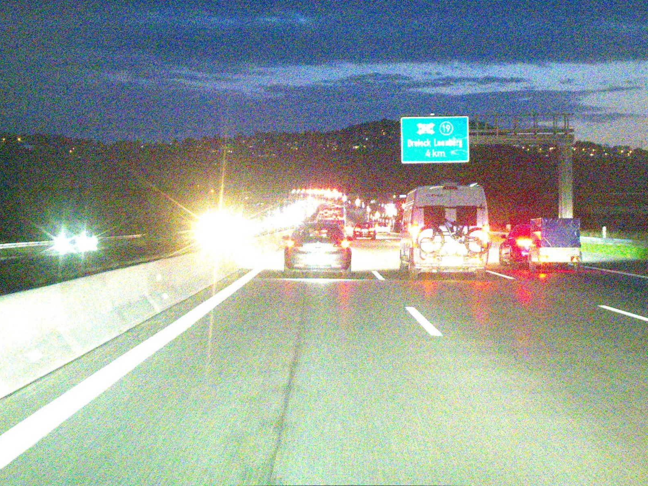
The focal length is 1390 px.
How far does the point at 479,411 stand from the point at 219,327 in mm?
8878

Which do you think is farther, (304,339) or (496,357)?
(304,339)

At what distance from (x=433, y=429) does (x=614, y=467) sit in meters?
1.99

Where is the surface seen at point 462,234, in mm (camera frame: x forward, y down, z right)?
(34643, -209, 3468)

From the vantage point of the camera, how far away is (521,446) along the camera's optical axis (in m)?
9.51

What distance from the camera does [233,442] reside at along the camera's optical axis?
9.69m

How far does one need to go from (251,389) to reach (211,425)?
2089 mm

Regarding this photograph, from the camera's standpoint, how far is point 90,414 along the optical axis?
10950 millimetres

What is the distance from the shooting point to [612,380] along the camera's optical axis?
1364 centimetres

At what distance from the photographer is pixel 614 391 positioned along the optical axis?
12685mm

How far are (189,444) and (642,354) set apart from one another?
8.30 meters

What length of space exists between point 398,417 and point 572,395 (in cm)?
216

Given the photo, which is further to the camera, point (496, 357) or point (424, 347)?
point (424, 347)

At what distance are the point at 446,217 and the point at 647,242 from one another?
1055 inches

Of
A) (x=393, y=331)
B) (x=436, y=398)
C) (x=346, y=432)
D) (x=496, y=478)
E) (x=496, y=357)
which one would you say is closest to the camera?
(x=496, y=478)

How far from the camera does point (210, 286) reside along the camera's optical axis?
2925cm

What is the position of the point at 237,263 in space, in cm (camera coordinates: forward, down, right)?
(3862, 57, -241)

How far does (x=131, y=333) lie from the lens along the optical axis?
1780 cm

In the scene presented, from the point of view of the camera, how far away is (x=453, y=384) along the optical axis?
13244 millimetres

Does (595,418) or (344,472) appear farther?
(595,418)

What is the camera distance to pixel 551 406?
459 inches

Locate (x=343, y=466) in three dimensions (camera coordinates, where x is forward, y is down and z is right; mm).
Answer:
(8699, 1390, 121)

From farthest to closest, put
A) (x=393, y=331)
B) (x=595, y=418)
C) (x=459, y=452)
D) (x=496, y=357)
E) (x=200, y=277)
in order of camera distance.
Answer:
(x=200, y=277) → (x=393, y=331) → (x=496, y=357) → (x=595, y=418) → (x=459, y=452)
